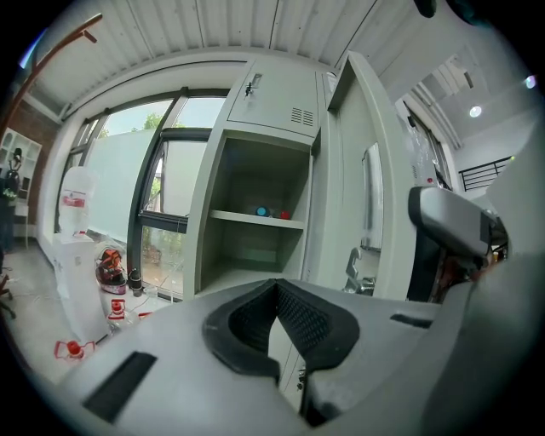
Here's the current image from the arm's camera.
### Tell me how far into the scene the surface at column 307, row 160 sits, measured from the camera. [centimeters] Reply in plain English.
Measured from the camera, the surface at column 307, row 160 is 36 centimeters away.

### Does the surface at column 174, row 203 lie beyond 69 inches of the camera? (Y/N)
N

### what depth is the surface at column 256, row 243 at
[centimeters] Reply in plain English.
In this image, the depth of the surface at column 256, row 243 is roughly 67 centimeters.

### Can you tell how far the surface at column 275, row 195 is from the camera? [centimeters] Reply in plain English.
From the lens, the surface at column 275, row 195 is about 70 centimeters away.

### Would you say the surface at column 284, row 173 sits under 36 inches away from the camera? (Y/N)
Y

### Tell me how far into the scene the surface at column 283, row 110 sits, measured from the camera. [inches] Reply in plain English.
The depth of the surface at column 283, row 110 is 13 inches.

